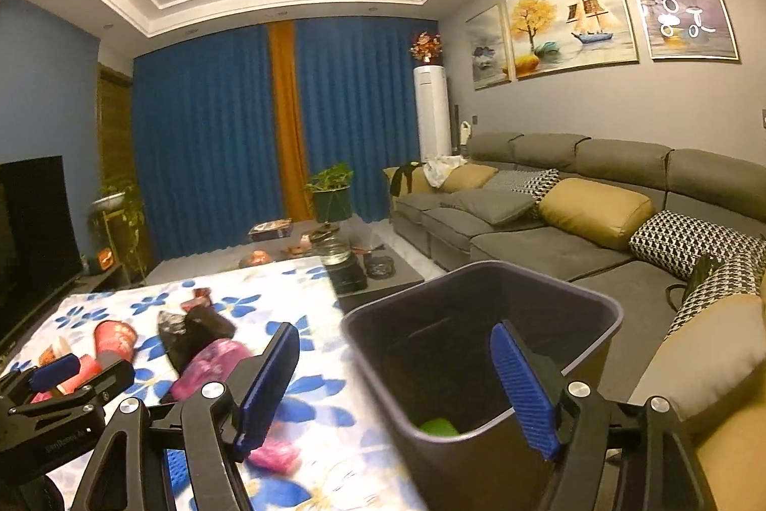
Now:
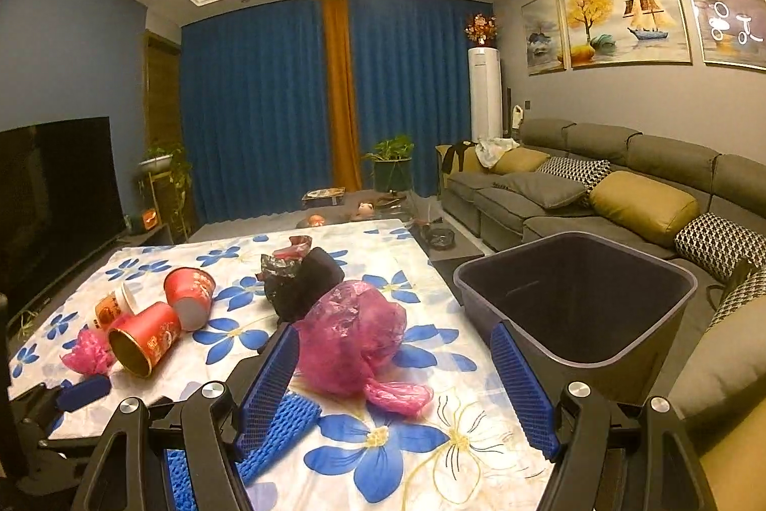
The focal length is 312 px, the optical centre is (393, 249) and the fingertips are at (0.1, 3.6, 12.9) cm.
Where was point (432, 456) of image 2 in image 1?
out of view
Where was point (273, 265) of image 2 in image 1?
[169, 321]
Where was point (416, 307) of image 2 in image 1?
[310, 355]
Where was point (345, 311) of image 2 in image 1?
[210, 371]
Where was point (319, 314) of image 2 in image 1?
[191, 373]
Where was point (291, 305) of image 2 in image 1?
[184, 359]
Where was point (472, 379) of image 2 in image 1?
[348, 435]
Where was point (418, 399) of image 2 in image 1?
[282, 457]
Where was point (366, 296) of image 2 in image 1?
[231, 355]
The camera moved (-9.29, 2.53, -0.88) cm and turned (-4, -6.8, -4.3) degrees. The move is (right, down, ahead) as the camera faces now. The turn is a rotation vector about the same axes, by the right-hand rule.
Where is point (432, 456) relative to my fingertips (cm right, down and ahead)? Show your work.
Match in image 1: out of view, so can't triangulate
Estimated depth ≈ 18.6 cm
Right of the camera ≈ 2.8 cm
Down from the camera ≈ 14.8 cm
From the fingertips = (right, down, depth) - fingertips = (2.8, 14.8, 18.6) - (0.1, 3.6, 12.9) = (2.7, 11.2, 5.7) cm
Would the fingertips close on that exact spot? no
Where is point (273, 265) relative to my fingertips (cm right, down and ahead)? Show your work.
Match in image 1: (169, 321)
Lens distortion: too large to triangulate
Estimated depth ≈ 31.0 cm
Right of the camera ≈ -12.6 cm
Down from the camera ≈ 1.6 cm
From the fingertips = (right, down, depth) - fingertips = (-12.6, 1.6, 31.0) - (0.1, 3.6, 12.9) = (-12.7, -2.0, 18.1) cm
Would the fingertips close on that exact spot? no
